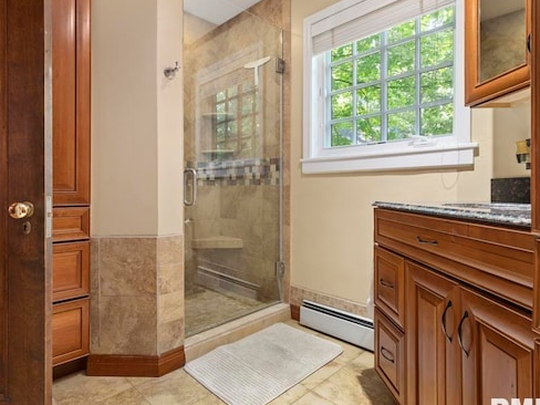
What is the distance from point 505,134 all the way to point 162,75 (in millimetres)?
1745

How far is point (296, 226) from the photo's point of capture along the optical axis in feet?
8.45

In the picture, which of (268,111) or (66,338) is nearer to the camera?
(66,338)

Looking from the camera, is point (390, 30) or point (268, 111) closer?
point (390, 30)

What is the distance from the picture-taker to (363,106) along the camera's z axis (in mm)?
2294

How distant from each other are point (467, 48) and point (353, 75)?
0.90 meters

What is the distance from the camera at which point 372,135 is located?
7.36ft

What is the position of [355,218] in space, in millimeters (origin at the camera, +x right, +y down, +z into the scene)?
(562, 106, 2221)

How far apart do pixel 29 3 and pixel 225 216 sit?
6.09ft

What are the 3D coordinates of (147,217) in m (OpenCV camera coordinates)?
(-0.65, 0.08, 1.67)

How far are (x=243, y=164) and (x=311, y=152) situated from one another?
57 centimetres

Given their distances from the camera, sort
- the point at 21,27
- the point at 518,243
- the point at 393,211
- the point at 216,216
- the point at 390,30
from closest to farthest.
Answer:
the point at 518,243 → the point at 21,27 → the point at 393,211 → the point at 390,30 → the point at 216,216

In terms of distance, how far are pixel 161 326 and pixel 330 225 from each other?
1306 millimetres

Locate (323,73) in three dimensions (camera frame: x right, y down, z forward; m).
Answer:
(0.39, -0.96, 2.42)

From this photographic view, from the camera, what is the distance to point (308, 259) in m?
2.49

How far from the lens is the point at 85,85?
1.62 meters

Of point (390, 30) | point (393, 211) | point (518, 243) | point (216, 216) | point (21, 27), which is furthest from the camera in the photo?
point (216, 216)

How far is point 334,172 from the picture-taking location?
231 cm

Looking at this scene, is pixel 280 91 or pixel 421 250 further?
pixel 280 91

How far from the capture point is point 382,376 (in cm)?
151

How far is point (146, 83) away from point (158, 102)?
117mm

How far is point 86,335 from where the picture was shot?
5.39ft

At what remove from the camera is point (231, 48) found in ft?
8.41
